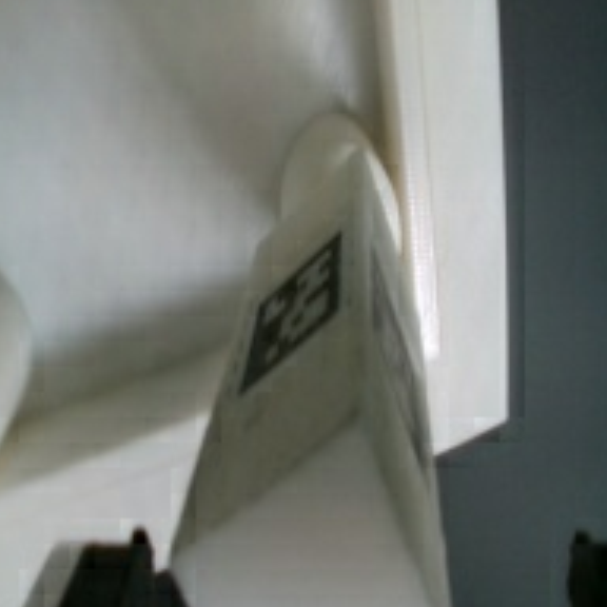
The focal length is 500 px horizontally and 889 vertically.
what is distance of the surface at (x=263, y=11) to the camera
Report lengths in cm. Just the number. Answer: 14.6
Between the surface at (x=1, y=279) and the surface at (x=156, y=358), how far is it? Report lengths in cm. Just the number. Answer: 4.7
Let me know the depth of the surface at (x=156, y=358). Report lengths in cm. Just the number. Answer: 16.6
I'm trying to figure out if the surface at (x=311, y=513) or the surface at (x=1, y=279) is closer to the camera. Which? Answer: surface at (x=311, y=513)
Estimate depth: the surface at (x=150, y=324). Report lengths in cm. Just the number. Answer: 16.4
